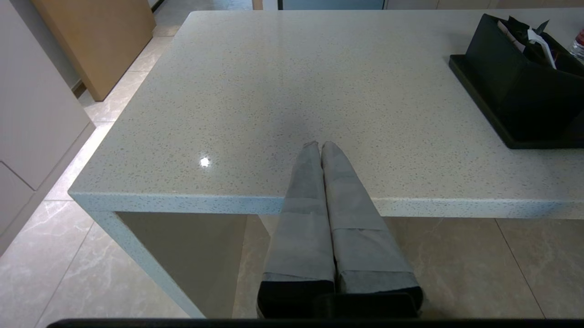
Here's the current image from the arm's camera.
Input: What is the depth value of point x=523, y=254 in metres? No need to be exact.
Output: The distance between the lens and point x=523, y=254 is 1.21 metres.
Input: What is the depth value of point x=133, y=217 in metres? No need to be exact.
Output: The distance between the lens and point x=133, y=217 is 0.46 metres.
Input: What is the depth value of point x=435, y=300 in metres? No need to be exact.
Output: The distance between the lens and point x=435, y=300 is 1.11 metres.
Input: What is the depth value of point x=28, y=129 in metres? No need to be exact.
Output: The distance between the lens and point x=28, y=129 is 1.46 metres.
Input: What is the depth value of point x=190, y=186 in metres? No need to be exact.
Output: The distance between the lens and point x=190, y=186 is 0.37 metres.
Input: What is the depth value of point x=116, y=150 in metres? No need to be exact.
Output: The distance between the lens and point x=116, y=150 is 0.42 metres.
